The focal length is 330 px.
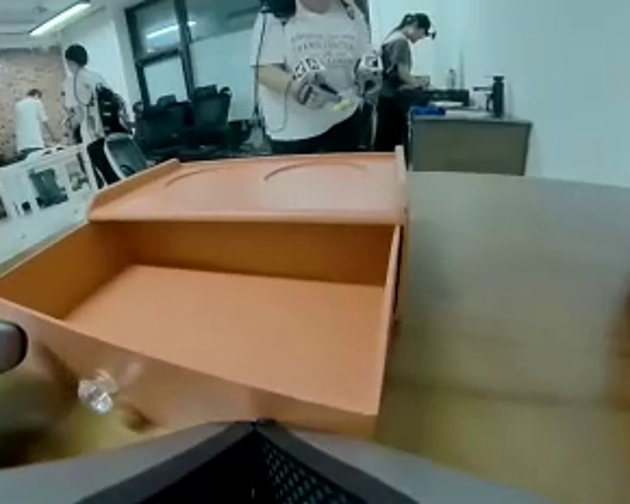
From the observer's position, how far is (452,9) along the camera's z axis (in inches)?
87.99

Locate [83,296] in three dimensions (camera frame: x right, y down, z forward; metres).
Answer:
(-0.186, 0.035, 0.224)

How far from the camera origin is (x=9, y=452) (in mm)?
113

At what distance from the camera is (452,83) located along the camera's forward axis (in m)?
2.37

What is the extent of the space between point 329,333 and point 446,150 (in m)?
1.29

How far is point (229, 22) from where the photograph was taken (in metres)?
3.40

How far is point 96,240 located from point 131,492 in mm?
242

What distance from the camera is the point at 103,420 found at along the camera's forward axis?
13.8 centimetres

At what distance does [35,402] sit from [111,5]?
528.9cm

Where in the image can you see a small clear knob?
[92, 396]

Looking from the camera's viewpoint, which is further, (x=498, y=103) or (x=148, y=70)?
(x=148, y=70)

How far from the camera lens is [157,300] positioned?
0.22 meters

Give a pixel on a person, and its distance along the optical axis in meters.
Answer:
(311, 46), 1.133 meters

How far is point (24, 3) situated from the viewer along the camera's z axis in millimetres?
2380

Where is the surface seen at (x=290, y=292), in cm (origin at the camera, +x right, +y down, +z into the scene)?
(-1.7, 2.7, 22.2)

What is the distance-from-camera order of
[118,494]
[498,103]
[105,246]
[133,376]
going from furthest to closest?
1. [498,103]
2. [105,246]
3. [133,376]
4. [118,494]

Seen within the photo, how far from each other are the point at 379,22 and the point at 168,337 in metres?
3.66

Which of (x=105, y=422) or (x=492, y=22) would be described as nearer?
(x=105, y=422)

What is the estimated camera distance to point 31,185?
2312mm
